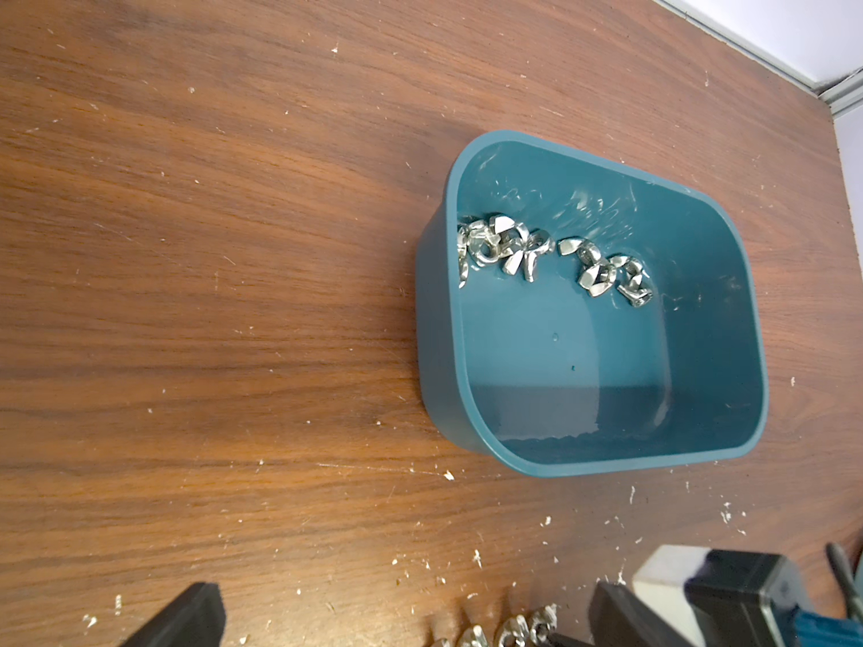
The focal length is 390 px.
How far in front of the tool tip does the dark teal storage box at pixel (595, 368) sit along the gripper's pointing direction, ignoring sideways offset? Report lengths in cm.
Close to 19.9 cm.

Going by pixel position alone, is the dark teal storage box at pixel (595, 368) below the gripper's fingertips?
No.

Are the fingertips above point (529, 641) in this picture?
Yes.

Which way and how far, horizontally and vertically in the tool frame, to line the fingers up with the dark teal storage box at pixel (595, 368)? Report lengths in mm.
To center the dark teal storage box at pixel (595, 368) on the tool axis, the gripper moves 146 mm right and 40 mm down.

